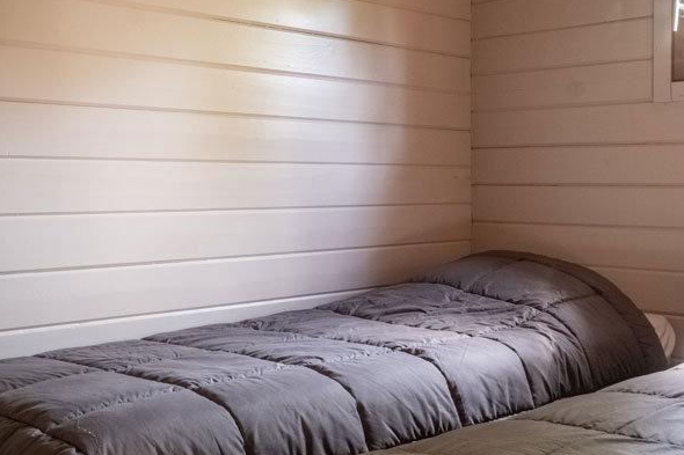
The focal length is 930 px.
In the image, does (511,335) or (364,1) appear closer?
(511,335)

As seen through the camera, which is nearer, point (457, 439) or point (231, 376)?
point (457, 439)

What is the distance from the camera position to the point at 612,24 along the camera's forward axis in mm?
3380

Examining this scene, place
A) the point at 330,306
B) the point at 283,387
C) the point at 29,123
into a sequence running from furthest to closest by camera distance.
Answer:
the point at 330,306 → the point at 29,123 → the point at 283,387

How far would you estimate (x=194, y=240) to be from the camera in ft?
9.49

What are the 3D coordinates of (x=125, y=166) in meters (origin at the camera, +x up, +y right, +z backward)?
(0.18, -0.62, -2.72)

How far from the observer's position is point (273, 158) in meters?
3.12

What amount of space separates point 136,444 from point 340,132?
1.77m

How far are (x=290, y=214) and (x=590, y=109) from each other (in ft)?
3.98

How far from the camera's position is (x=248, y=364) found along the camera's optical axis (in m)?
2.26

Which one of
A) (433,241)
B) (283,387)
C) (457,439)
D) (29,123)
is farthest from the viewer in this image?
(433,241)

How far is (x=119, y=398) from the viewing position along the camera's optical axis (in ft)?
6.39

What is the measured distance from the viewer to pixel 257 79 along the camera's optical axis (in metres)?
3.06

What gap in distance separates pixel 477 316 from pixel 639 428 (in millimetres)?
1136

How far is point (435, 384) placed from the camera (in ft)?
7.50

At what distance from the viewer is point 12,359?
2399 millimetres

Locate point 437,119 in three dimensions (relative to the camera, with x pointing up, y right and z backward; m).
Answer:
(0.43, 0.38, -3.72)

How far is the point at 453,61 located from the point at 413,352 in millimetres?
1713

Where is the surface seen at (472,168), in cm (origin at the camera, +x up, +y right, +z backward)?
(25, 55, -388)

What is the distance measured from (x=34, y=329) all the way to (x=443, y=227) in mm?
1762

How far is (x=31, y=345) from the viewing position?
2.51m

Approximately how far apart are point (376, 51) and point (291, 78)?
44 centimetres
